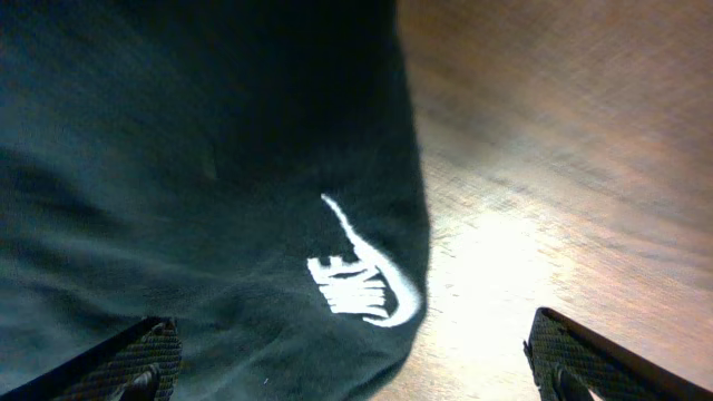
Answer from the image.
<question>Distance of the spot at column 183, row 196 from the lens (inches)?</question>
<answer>The spot at column 183, row 196 sits 5 in from the camera.</answer>
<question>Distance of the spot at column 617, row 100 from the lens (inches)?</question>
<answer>In camera coordinates, the spot at column 617, row 100 has a depth of 4 in.</answer>
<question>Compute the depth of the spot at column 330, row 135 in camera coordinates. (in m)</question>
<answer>From where the picture was taken, the spot at column 330, row 135 is about 0.10 m away.</answer>
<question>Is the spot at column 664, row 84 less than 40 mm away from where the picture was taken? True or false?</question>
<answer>False.</answer>
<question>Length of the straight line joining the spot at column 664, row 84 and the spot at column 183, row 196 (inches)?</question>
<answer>A string stretched from the spot at column 664, row 84 to the spot at column 183, row 196 would measure 6 in.</answer>
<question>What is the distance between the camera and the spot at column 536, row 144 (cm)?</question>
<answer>The spot at column 536, row 144 is at a depth of 10 cm.</answer>
